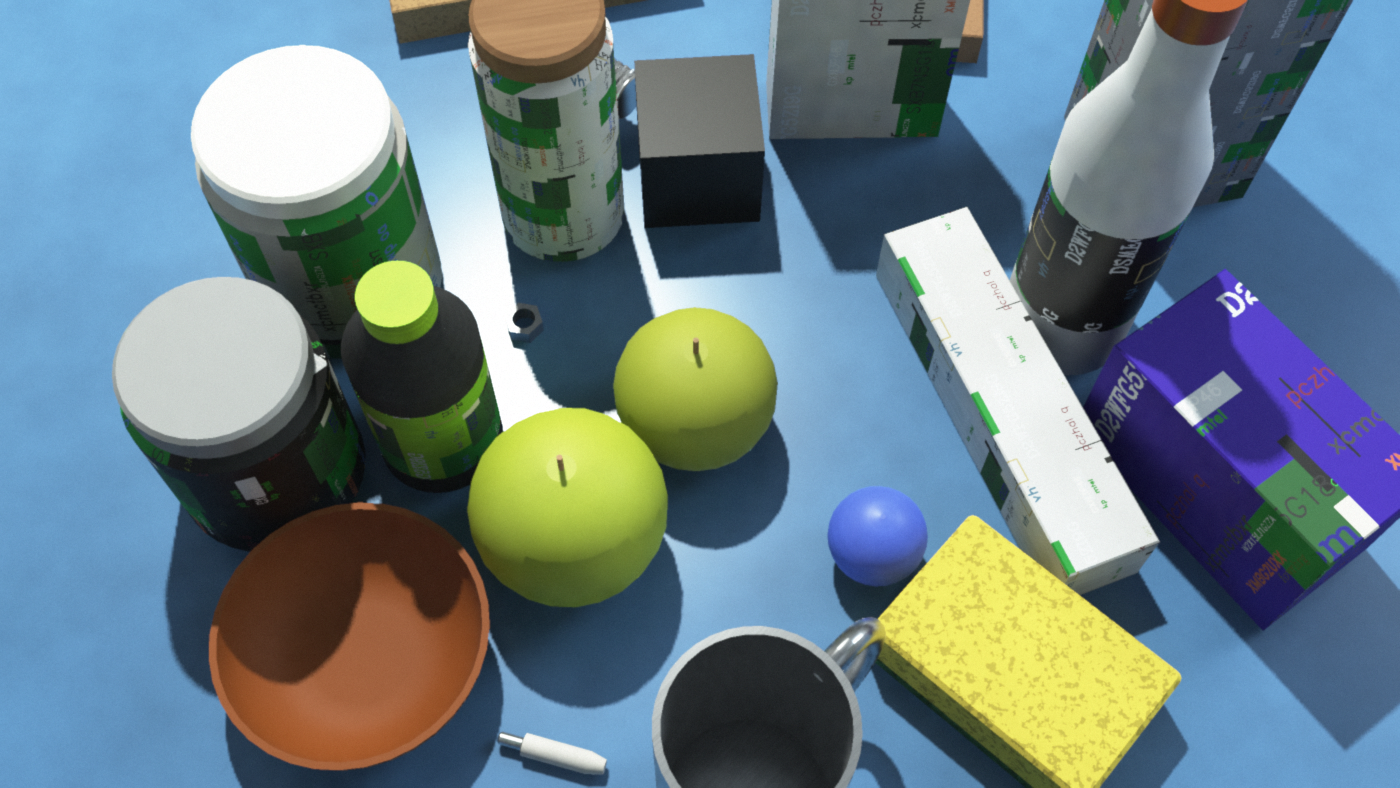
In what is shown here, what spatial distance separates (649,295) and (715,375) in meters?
0.107

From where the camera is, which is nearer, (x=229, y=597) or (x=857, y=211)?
(x=229, y=597)

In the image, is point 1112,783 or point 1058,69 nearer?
point 1112,783

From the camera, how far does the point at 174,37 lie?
79.9 centimetres

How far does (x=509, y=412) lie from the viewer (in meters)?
0.695

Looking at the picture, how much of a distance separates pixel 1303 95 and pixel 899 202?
0.227 metres

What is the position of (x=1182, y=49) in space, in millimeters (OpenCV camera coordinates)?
(170, -121, 528)

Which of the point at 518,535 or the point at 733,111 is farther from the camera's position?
the point at 733,111

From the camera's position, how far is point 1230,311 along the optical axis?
632mm

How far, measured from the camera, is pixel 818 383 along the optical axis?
2.307 ft

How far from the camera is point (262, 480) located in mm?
598

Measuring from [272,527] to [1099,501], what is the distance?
1.152 feet

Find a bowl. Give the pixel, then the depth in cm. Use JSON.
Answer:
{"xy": [349, 636], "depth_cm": 64.0}

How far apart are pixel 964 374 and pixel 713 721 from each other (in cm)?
18.8

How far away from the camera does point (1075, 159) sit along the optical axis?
1.936 ft

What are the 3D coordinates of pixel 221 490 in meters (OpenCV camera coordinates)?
(-0.191, 0.039, 0.598)

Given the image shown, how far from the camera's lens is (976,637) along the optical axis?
2.007 feet

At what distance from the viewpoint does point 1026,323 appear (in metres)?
0.676

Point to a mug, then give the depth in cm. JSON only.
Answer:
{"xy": [764, 710], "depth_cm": 60.9}
